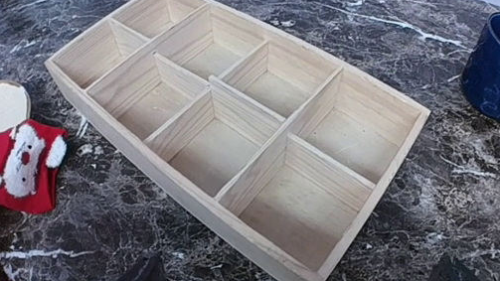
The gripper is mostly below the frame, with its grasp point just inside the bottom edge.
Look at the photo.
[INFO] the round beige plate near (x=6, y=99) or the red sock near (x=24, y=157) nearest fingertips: The red sock
